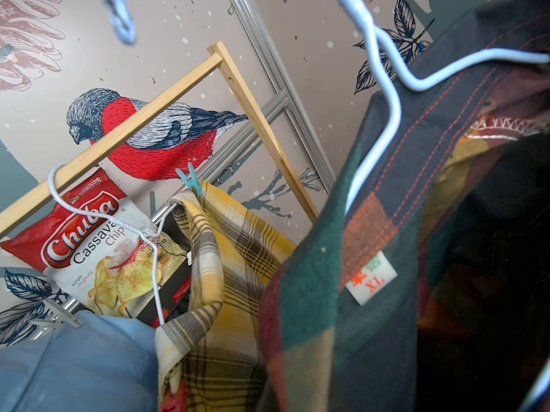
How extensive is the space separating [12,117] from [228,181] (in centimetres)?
42.1

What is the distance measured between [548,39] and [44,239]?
63.4cm

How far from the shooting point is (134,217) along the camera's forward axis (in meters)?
0.490

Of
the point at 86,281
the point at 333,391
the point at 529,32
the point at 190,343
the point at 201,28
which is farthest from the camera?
the point at 201,28

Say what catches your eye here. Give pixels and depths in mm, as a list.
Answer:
- red clothespin (170, 408): 228 mm
- mustard plaid shirt (234, 253): 453 mm
- light blue clothespin (191, 182): 446 mm
- light blue shirt (67, 368): 273 mm

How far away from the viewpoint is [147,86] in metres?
0.566

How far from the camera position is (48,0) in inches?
17.92

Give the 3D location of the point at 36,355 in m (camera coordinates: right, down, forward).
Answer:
(-0.221, 0.131, 0.256)

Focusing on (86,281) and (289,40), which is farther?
(289,40)

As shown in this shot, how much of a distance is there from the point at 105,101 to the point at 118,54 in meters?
0.095

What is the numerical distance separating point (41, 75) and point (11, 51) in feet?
0.138

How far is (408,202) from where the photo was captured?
94 mm

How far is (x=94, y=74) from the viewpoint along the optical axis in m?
0.508

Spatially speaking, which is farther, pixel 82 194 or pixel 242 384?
pixel 82 194

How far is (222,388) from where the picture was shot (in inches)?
11.75

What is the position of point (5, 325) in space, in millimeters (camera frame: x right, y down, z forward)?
(-457, 191, 473)

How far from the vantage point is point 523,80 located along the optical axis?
3.83 inches

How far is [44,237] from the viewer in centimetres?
46.4
